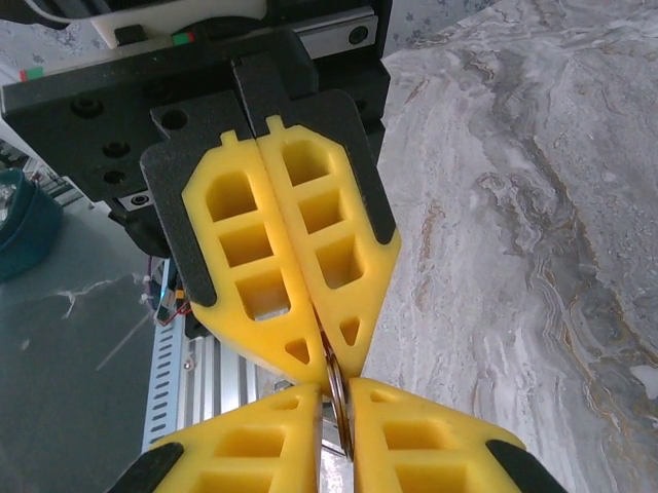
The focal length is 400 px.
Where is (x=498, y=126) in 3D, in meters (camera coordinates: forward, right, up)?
(0.438, 0.184, 0.132)

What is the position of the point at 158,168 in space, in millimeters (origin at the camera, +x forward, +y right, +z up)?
(89, -38, 17)

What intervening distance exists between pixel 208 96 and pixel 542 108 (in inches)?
17.13

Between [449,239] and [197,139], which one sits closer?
[197,139]

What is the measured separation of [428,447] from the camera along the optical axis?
0.072 m

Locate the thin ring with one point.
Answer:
(335, 382)

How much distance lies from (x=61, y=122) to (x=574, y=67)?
1.690 ft

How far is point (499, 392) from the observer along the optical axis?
11.54 inches

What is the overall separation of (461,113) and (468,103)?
1.9cm

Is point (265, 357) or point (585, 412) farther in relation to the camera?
point (585, 412)

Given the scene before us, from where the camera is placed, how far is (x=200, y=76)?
0.096 metres

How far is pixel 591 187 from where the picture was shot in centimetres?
35.5

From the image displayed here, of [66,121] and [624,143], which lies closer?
[66,121]

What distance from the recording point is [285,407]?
79 millimetres

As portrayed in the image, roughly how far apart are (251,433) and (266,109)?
0.228ft

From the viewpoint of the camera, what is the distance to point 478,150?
1.413 feet

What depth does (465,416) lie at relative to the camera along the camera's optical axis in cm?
7.3

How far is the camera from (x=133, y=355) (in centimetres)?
46.0
